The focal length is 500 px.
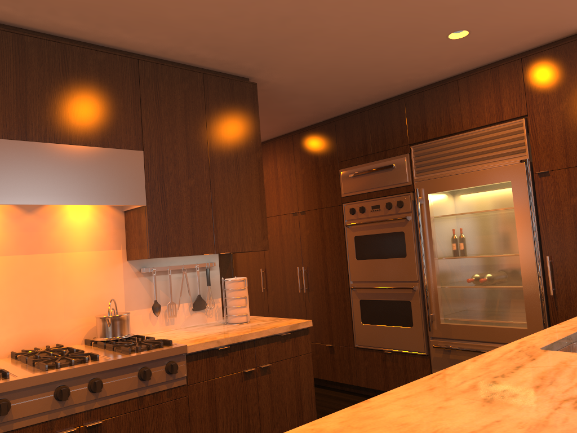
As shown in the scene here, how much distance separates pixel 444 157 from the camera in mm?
3847

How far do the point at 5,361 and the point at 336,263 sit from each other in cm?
289

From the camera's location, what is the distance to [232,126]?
3.34m

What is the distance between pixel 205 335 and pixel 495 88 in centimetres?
260

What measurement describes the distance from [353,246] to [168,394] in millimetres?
2441

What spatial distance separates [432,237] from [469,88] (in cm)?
115

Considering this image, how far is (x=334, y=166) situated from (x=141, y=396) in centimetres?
290

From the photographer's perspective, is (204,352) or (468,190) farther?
(468,190)

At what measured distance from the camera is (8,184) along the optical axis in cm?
240

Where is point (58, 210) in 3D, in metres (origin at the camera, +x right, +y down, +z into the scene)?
(-1.30, -0.03, 2.84)

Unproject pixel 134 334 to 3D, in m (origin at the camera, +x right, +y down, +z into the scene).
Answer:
(-0.94, 0.72, 3.05)

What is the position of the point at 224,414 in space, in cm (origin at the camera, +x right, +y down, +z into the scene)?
(-34, 106, 267)

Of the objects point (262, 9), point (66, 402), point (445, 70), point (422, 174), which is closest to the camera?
point (66, 402)

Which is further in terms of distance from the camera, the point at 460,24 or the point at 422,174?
the point at 422,174

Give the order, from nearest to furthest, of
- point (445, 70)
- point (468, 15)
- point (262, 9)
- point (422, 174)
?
point (262, 9) → point (468, 15) → point (445, 70) → point (422, 174)

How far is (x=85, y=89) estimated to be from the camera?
2701 mm

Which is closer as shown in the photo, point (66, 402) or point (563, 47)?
point (66, 402)

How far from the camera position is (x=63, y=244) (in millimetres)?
2833

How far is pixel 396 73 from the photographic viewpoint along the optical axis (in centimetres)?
367

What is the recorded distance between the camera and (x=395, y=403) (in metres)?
1.36

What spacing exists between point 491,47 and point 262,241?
1.99 metres

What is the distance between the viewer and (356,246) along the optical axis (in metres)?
4.49

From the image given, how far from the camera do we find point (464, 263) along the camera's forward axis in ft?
12.2
